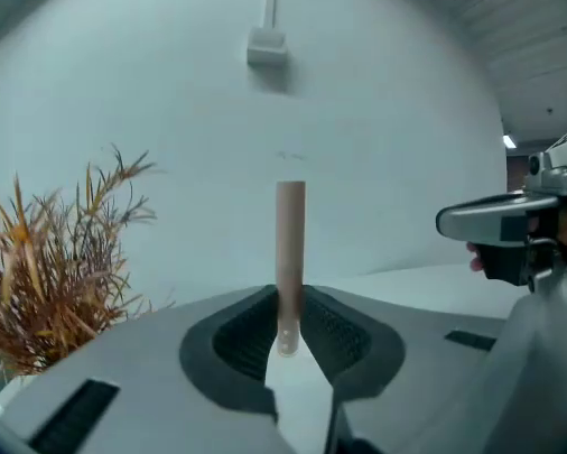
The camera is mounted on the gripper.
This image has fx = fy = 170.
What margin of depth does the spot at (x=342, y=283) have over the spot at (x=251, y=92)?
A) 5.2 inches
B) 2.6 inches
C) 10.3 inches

A

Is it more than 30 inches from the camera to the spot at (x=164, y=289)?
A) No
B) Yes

A

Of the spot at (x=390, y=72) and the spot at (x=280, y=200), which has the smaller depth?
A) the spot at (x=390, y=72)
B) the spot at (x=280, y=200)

B

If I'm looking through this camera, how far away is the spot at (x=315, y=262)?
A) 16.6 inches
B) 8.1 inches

A

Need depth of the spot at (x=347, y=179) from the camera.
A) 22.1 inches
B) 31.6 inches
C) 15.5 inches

C

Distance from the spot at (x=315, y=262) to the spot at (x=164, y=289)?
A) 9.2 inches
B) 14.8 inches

B

